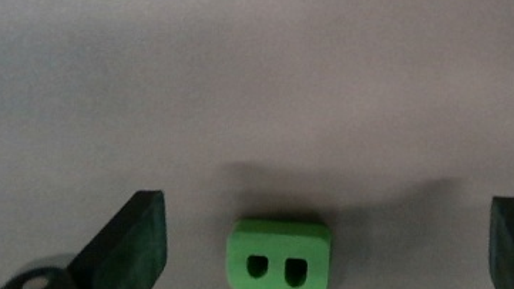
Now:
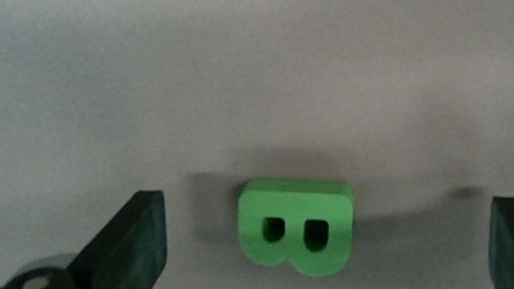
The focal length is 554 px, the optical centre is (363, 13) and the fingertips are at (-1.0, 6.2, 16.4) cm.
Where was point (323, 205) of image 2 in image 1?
[302, 246]
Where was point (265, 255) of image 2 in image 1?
out of view
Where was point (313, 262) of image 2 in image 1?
out of view
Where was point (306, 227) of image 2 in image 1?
[287, 264]
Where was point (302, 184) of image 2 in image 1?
[286, 223]
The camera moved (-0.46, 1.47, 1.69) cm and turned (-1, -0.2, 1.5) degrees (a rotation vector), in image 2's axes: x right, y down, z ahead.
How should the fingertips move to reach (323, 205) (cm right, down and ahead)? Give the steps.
Same point in image 1: (302, 246)
Lens distortion: small
Corrected for the turn = (302, 246) rotated by (1, 0.2, -1.5) degrees = (310, 236)
Shift in y = 236 - 205 = 31 px
Pixels from centre = 236 - 13 = 223 px
Depth = (focal length * move down - pixels from centre * move ahead) / shift = (554 * 1.47 - 223 * 1.69) / 31 = (814.38 - 376.87) / 31 = 437.51 / 31 = 14.1 cm
Right of the camera = (x - centre x) * depth / focal length = (323 - 363) * 14.1 / 554 = -1.0 cm
Down from the camera = (y - centre y) * depth / focal length = (205 - 13) * 14.1 / 554 = 4.9 cm
Offset = (right, down, depth) - fingertips = (-1.0, 4.9, 14.1) - (-1.0, 6.2, 16.4) = (0.0, -1.3, -2.3) cm
If I closed now, would that point be between the fingertips? maybe
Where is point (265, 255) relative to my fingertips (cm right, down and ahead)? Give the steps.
Same point in image 1: out of view, so can't triangulate
Depth: about 14.5 cm
Right of the camera = (x - centre x) * depth / focal length = (265 - 363) * 14.5 / 554 = -2.6 cm
Down from the camera = (y - centre y) * depth / focal length = (255 - 13) * 14.5 / 554 = 6.3 cm
Offset = (right, down, depth) - fingertips = (-2.6, 6.3, 14.5) - (-1.0, 6.2, 16.4) = (-1.6, 0.1, -1.9) cm
If I closed now, would that point be between the fingertips? yes
